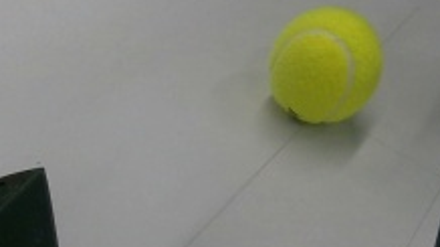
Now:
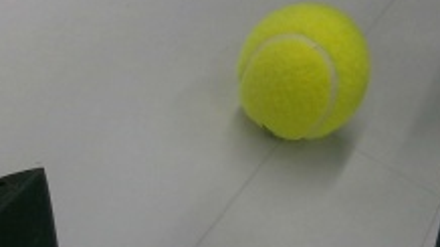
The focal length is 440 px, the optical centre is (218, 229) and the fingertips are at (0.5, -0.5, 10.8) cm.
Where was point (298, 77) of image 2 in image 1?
[320, 64]
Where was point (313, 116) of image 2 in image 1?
[332, 99]
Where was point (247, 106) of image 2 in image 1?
[276, 92]
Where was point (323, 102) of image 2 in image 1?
[341, 86]
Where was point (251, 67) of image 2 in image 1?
[281, 57]
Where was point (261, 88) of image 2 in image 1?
[289, 74]
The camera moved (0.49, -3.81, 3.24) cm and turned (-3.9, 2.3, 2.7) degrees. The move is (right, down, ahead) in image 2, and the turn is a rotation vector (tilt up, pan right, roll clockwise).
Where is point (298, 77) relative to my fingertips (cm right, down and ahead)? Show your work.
Same point in image 1: (320, 64)
Lens distortion: small
With the camera's turn undone = (320, 64) rotated by (3.9, -2.3, -2.7) degrees = (295, 26)
Disparity in y = 26 - 77 = -51 px
Pixels from centre = 26 - 229 = -203 px
Depth = (focal length × move down - pixels from centre × move ahead) / disparity = (440 × (-3.81) - (-203) × 3.24) / (-51) = (-1676.4 - (-657.72)) / (-51) = -1018.68 / (-51) = 20.0 cm
Right of the camera = (x - centre x) × depth / focal length = (298 - 218) × 20.0 / 440 = 3.6 cm
Down from the camera = (y - centre y) × depth / focal length = (77 - 229) × 20.0 / 440 = -6.9 cm
From the fingertips = (right, down, depth) - fingertips = (3.6, -6.9, 20.0) - (0.5, -0.5, 10.8) = (3.1, -6.4, 9.2) cm
Between the fingers? no
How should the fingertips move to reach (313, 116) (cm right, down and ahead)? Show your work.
Same point in image 1: (332, 99)
Lens distortion: small
With the camera's turn undone = (332, 99) rotated by (3.9, -2.3, -2.7) degrees = (309, 62)
Disparity in y = 62 - 116 = -54 px
Pixels from centre = 62 - 229 = -167 px
Depth = (focal length × move down - pixels from centre × move ahead) / disparity = (440 × (-3.81) - (-167) × 3.24) / (-54) = (-1676.4 - (-541.08)) / (-54) = -1135.32 / (-54) = 21.0 cm
Right of the camera = (x - centre x) × depth / focal length = (313 - 218) × 21.0 / 440 = 4.5 cm
Down from the camera = (y - centre y) × depth / focal length = (116 - 229) × 21.0 / 440 = -5.4 cm
From the fingertips = (right, down, depth) - fingertips = (4.5, -5.4, 21.0) - (0.5, -0.5, 10.8) = (4.0, -4.9, 10.2) cm
Between the fingers? no
